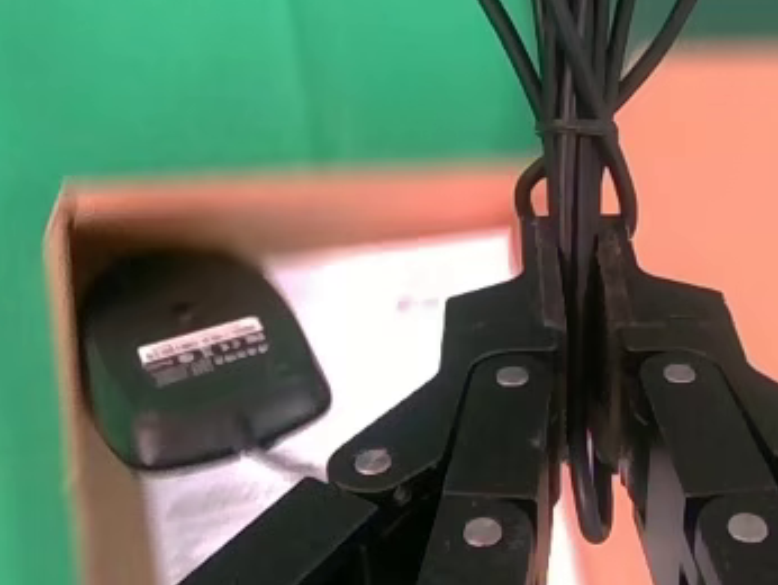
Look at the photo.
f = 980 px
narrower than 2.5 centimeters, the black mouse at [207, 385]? No.
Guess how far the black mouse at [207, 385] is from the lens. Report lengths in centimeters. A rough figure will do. 27 centimeters.
